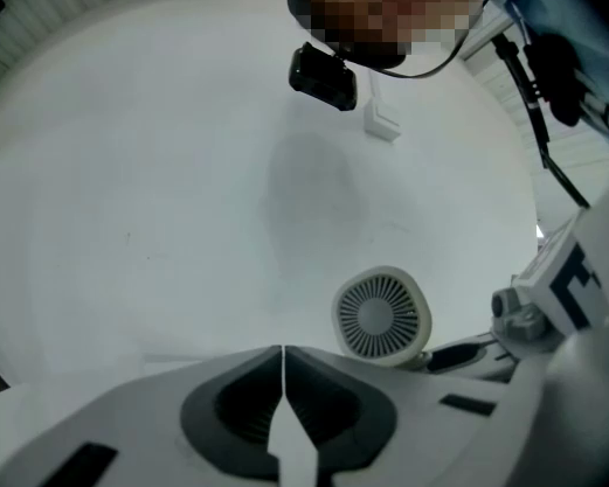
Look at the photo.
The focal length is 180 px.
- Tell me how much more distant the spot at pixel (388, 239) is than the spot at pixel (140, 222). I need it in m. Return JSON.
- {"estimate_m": 0.130}
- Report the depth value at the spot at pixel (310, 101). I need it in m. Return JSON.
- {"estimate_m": 0.349}
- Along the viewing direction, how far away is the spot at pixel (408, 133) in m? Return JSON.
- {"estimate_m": 0.423}
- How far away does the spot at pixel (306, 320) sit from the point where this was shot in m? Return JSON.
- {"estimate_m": 0.330}
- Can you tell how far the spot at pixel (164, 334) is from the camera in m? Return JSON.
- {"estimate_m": 0.257}
